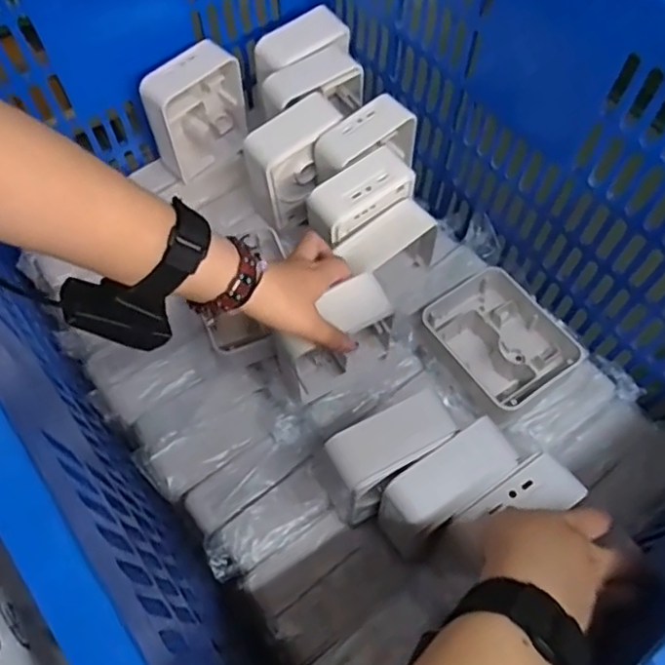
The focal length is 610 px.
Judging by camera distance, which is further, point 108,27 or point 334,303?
point 108,27

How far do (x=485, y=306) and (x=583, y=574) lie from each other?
0.344 meters

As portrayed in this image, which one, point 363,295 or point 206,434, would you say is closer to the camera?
point 363,295

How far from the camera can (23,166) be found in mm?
308

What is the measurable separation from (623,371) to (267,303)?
371mm

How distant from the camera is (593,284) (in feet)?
1.878

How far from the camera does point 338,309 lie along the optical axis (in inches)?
19.26

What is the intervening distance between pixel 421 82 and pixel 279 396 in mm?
343

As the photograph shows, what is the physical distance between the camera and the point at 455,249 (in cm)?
66.0

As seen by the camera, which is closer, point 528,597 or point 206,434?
point 528,597

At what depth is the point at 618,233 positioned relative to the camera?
0.513 m

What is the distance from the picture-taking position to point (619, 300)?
556 mm

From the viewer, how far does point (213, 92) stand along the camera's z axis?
2.194 ft

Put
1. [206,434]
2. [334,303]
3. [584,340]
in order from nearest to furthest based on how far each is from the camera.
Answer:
[334,303] < [206,434] < [584,340]

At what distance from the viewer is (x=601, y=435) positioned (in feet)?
1.854

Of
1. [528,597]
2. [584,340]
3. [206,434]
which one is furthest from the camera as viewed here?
[584,340]

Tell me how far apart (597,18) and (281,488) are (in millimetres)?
466

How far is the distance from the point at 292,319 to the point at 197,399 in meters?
0.185

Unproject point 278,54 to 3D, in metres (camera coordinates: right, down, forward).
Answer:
(-0.054, -0.280, 0.616)

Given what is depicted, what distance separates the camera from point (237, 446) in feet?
1.858

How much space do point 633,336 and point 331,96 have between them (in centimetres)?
39.7

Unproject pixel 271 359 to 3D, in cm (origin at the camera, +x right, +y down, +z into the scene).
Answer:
(-6.0, 2.6, 60.2)

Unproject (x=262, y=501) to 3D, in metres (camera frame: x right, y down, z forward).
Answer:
(-0.061, 0.149, 0.541)
